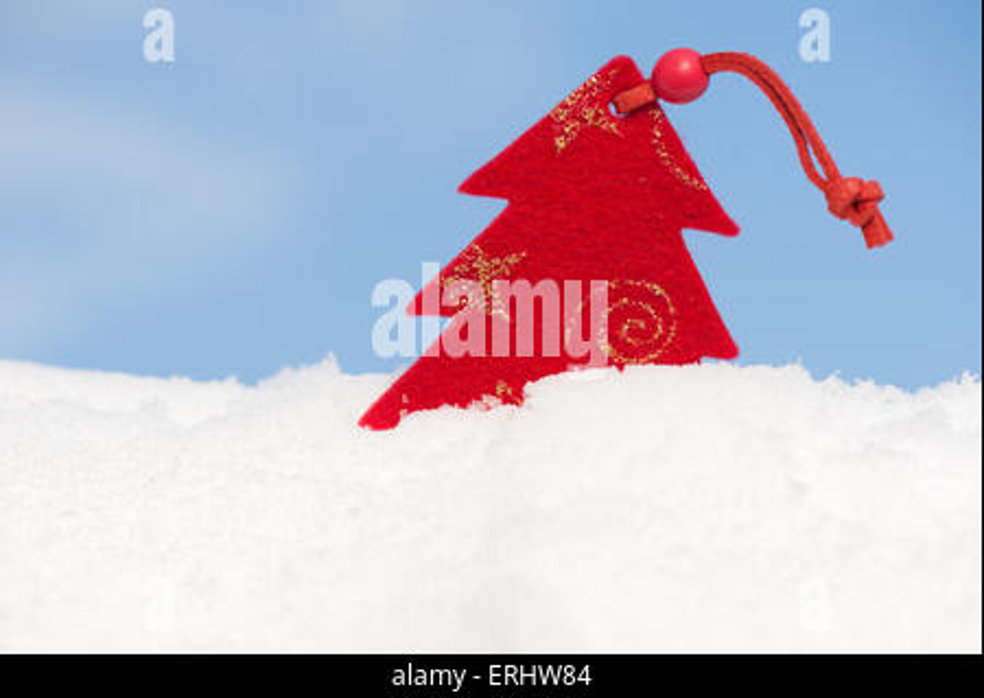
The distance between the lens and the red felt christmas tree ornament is 301 mm.
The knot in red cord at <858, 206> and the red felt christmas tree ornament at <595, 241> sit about 51 mm from each other.
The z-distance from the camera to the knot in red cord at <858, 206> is 291 mm.
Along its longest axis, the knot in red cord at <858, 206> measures 16 mm.
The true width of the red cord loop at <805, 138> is 6 mm.
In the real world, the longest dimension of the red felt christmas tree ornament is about 108 mm.
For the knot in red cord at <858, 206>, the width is 9 mm.
